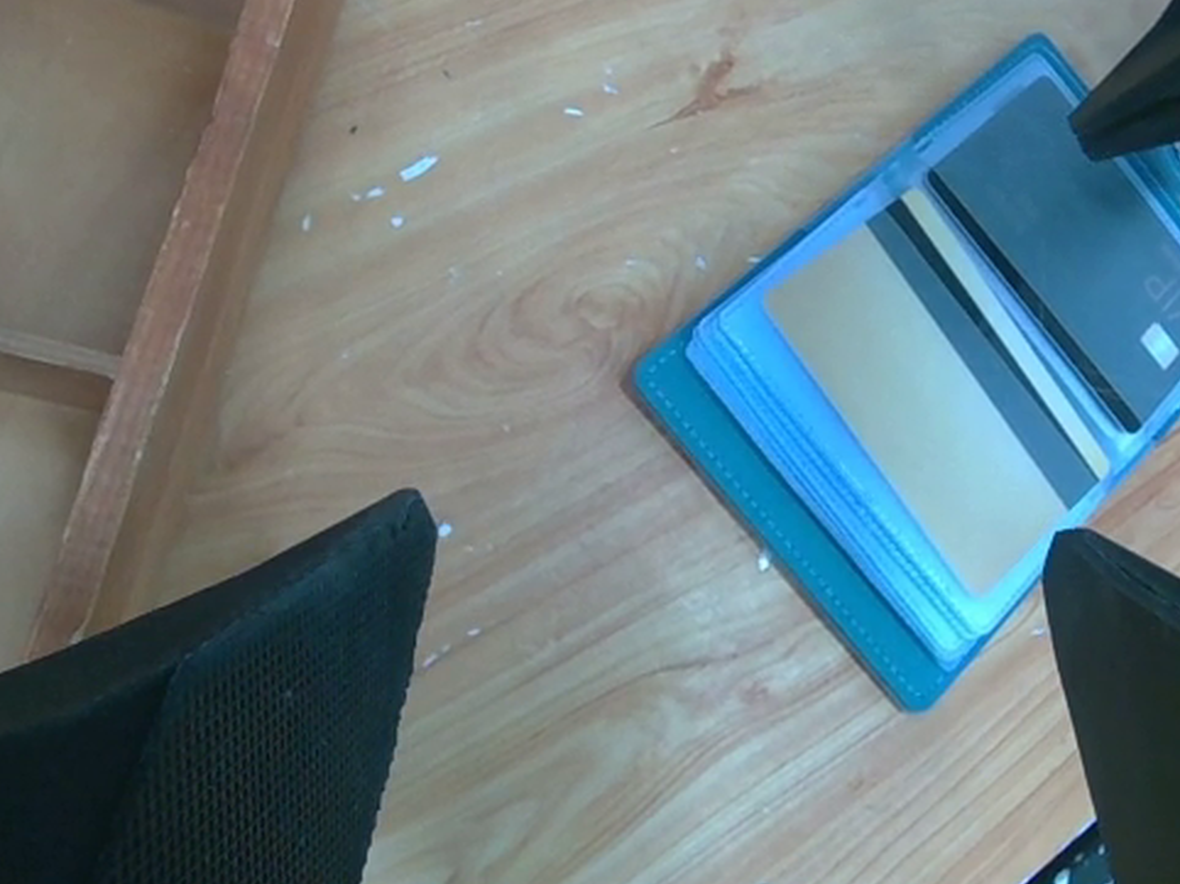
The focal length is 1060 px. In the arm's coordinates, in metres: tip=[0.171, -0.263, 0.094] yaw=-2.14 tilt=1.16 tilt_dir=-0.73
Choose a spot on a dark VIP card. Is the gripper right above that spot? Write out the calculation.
Dark VIP card: at (1051, 211)
Spot straight below the gripper: (604, 595)
Offset right in the image: about 0.109 m
Offset up in the image: about 0.102 m
Image right, in the arm's axes = (cos(yaw), sin(yaw)) = (cos(-2.14), sin(-2.14)) = (-0.539, -0.842)
Image up, in the arm's axes = (-sin(yaw), cos(yaw)) = (0.842, -0.539)
Move = offset right * image right + offset up * image up = 0.109 * (-0.539, -0.842) + 0.102 * (0.842, -0.539) = (0.027, -0.147) m
New position = tip + move = (0.171, -0.263) + (0.027, -0.147) = (0.198, -0.410) m
Length of the move = sqrt(0.027^2 + (-0.147)^2) = 0.149 m
Lined up (within 0.02 m)? 0.149 >= 0.02, so no
